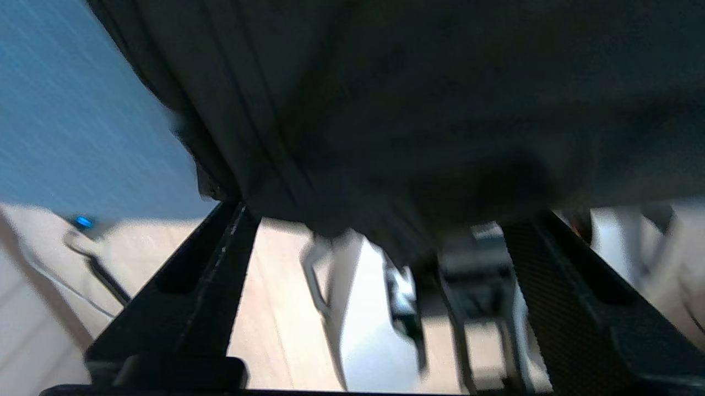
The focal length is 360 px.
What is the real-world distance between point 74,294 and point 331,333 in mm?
799

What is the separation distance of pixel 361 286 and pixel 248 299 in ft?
1.670

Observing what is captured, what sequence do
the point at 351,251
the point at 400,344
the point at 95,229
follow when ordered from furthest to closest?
the point at 95,229 → the point at 400,344 → the point at 351,251

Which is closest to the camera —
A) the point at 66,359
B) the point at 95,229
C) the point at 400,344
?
the point at 400,344

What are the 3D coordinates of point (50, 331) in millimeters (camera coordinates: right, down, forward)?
(-819, 353, 963)

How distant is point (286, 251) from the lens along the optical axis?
878 mm

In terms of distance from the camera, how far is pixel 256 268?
0.911 metres

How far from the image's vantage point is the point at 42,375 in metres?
0.934

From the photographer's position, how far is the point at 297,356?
1108 millimetres

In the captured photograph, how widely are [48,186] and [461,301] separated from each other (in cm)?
57.9

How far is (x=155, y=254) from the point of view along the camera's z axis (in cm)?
89.8

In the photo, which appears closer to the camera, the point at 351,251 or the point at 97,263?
the point at 351,251

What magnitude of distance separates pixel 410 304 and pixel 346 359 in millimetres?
168

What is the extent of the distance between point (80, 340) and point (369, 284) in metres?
1.001

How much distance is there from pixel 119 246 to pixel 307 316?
51.6cm

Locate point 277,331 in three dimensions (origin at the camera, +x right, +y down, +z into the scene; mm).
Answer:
(-218, 378, 1042)

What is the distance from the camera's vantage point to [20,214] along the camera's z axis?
84.5cm

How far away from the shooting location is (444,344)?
103.3 centimetres

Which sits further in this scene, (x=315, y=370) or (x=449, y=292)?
(x=315, y=370)

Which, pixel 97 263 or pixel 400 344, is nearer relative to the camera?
pixel 400 344

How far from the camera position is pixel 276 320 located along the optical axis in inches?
40.09

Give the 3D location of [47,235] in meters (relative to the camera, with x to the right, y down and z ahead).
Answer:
(-0.755, 0.083, 0.878)

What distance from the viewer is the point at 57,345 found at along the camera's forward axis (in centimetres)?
98.3
